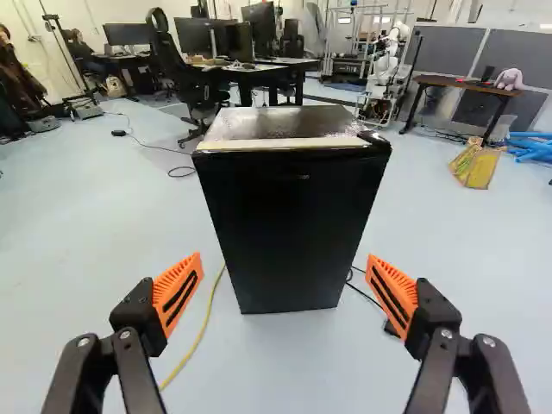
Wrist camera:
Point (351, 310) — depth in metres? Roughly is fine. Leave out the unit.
1.0
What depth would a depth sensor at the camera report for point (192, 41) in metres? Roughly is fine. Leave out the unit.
2.2
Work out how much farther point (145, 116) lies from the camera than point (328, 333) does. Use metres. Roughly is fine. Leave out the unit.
2.5
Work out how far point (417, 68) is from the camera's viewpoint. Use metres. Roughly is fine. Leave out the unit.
2.6
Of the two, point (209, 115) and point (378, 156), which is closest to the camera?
point (378, 156)
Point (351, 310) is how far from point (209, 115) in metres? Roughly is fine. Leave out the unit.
2.3
